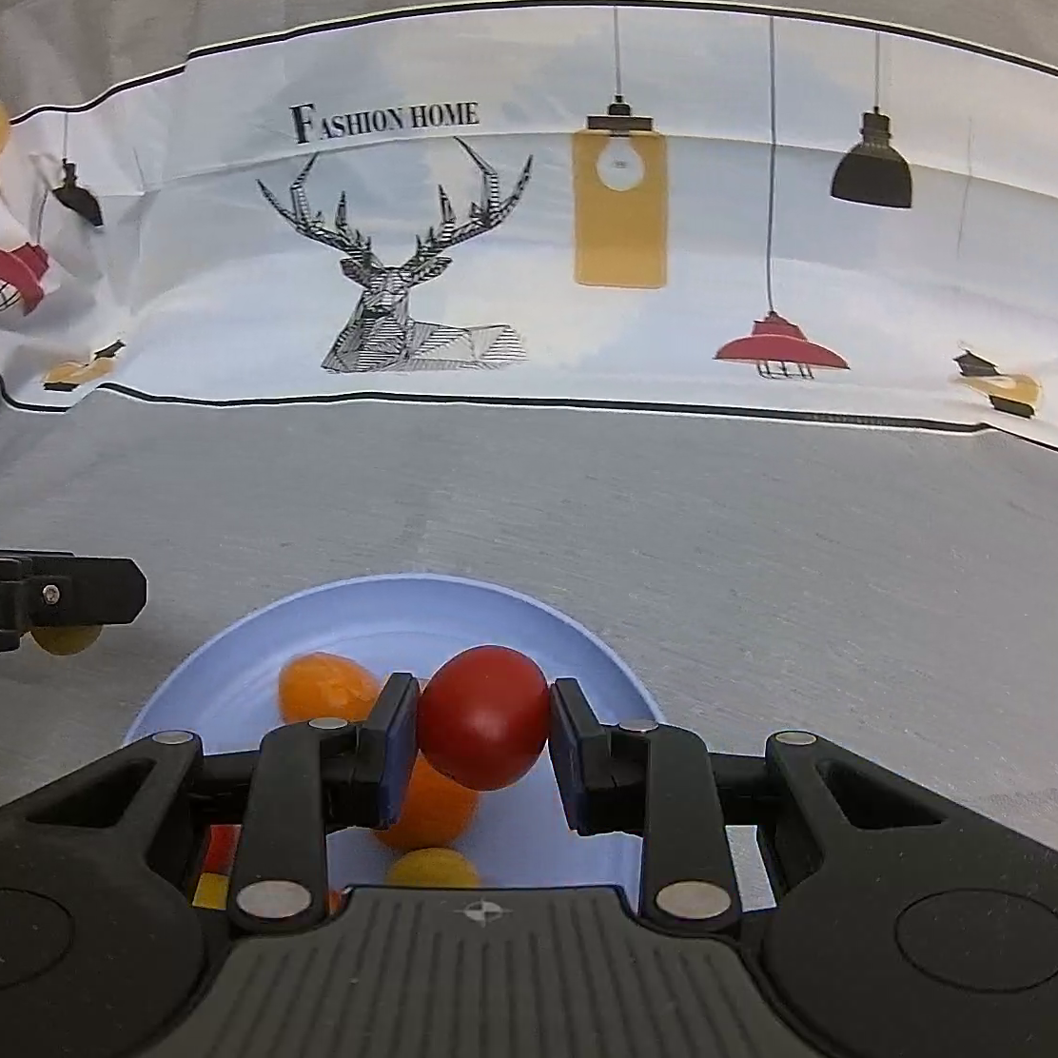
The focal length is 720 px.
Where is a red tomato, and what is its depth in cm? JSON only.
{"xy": [483, 711], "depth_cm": 13.2}
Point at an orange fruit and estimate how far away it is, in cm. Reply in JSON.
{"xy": [436, 810], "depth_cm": 20.7}
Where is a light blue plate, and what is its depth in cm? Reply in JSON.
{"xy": [388, 625], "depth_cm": 27.6}
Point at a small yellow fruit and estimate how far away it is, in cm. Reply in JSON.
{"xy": [436, 865], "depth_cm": 19.8}
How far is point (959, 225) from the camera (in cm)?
36.6
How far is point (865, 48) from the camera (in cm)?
32.3
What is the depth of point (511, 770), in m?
0.132
